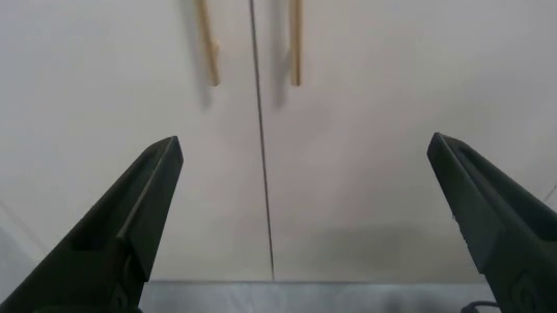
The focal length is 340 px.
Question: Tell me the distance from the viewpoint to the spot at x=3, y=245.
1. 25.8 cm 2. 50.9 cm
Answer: 2

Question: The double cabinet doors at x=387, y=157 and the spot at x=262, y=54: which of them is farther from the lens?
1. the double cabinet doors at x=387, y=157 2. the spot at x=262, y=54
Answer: 1

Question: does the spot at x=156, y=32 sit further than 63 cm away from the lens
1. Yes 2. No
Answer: 2

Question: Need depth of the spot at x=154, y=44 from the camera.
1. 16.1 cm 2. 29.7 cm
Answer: 2

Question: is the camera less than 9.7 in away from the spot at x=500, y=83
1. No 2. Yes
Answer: 1

